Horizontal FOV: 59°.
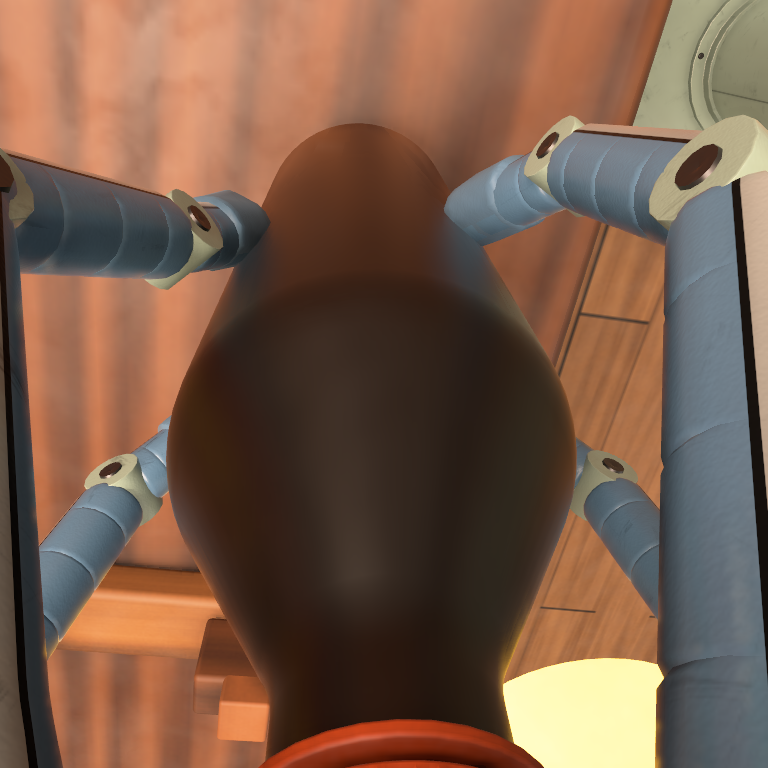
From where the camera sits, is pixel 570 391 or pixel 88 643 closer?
pixel 88 643

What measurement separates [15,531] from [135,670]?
0.438m

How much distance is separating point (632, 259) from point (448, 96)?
3.381 feet

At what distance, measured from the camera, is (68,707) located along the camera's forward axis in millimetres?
444

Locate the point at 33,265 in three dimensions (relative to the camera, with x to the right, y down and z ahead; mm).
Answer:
(-42, -14, 81)

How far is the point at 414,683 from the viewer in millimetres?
64

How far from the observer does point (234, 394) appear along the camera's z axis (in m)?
0.093

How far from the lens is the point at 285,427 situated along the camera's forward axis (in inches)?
3.40

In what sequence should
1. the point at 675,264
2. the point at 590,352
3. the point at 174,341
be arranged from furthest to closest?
the point at 590,352
the point at 174,341
the point at 675,264

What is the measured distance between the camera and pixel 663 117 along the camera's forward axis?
2.737 ft

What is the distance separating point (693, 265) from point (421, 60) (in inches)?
9.14

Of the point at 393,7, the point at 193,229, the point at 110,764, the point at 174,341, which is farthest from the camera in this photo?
the point at 110,764

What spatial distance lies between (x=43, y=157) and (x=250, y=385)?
0.240 meters

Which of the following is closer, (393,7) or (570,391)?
(393,7)

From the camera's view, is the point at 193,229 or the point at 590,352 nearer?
the point at 193,229

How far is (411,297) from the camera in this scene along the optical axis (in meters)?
0.097

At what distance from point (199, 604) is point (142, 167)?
0.229 metres

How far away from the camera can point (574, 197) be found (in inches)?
4.16

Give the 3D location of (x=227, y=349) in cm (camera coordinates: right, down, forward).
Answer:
(-2.3, -0.5, 9.8)

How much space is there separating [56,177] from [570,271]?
0.864ft

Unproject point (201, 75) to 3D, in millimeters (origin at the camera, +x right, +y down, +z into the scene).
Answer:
(-72, -121, 265)

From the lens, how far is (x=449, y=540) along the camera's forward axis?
3.06 inches

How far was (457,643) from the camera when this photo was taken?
0.071 meters
